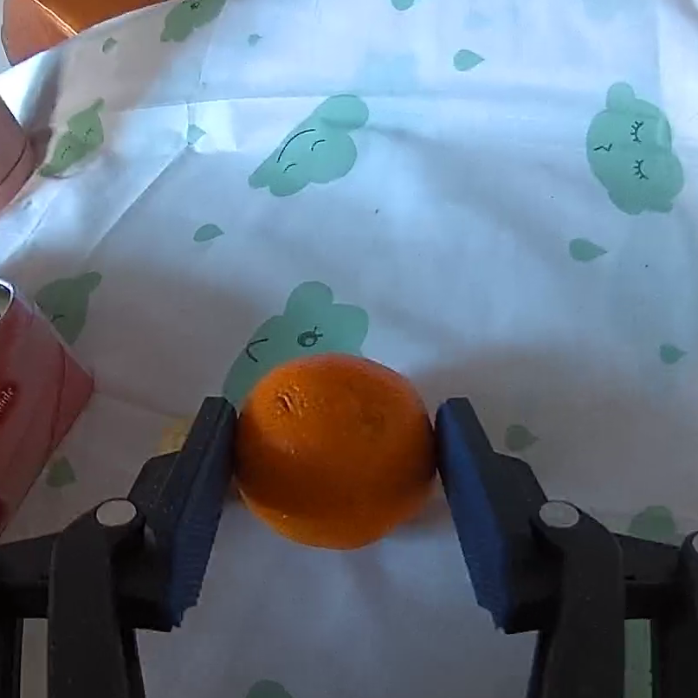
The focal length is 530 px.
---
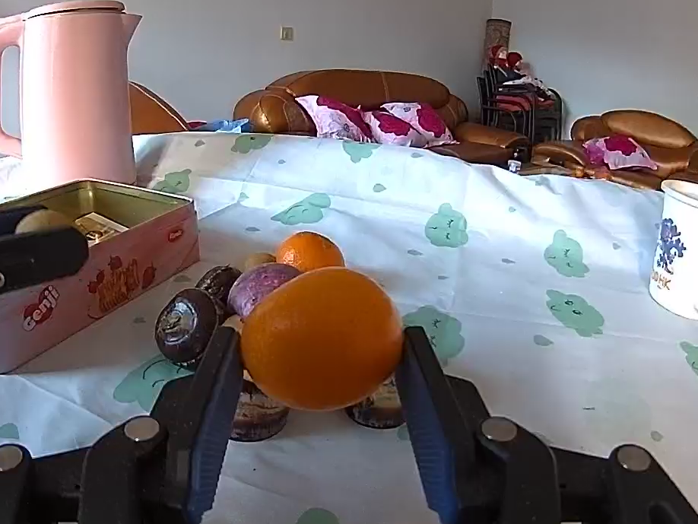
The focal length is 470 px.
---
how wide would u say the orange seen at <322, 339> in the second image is 3.8 centimeters
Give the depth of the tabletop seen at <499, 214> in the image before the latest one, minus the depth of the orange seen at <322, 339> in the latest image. 9.0 centimeters
